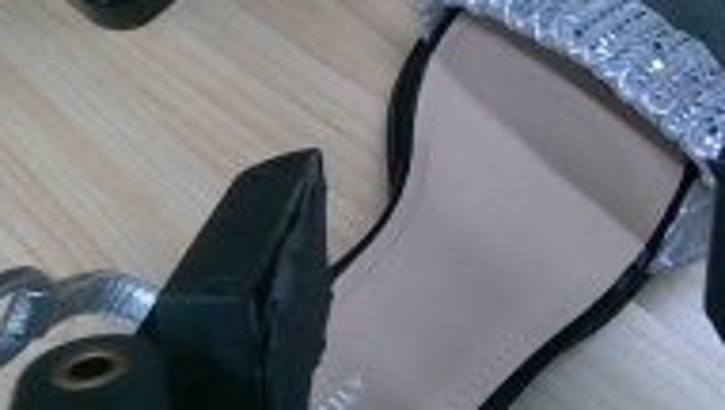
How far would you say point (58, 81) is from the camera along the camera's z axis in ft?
0.782

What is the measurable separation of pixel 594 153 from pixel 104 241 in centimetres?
12.8

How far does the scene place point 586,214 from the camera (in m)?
0.204

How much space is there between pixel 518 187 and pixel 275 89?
0.076 meters

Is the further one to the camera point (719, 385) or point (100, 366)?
point (719, 385)

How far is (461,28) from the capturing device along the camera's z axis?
22.1 centimetres

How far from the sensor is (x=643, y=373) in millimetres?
206

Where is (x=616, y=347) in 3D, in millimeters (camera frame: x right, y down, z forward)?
(65, 36, 208)

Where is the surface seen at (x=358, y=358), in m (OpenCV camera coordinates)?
(0.000, 0.031, 0.171)

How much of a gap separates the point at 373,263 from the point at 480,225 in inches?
1.20

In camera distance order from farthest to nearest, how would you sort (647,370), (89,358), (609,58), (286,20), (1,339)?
(286,20) → (647,370) → (609,58) → (1,339) → (89,358)

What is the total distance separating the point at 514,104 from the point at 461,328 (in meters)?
0.066

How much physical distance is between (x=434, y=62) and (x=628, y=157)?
0.187 feet

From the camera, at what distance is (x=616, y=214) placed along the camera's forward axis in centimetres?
20.4

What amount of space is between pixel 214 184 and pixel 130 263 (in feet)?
0.095

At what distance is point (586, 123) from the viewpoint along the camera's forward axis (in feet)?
0.694

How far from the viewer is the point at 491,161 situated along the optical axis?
208 mm

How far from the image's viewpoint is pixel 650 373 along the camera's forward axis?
0.206 meters

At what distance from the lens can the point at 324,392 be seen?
165mm

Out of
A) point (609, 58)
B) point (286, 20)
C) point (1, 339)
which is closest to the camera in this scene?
point (1, 339)

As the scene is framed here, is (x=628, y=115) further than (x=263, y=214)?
Yes

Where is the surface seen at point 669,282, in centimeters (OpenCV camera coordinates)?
(8.2, 2.1, 21.3)

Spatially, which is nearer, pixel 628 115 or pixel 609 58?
pixel 609 58
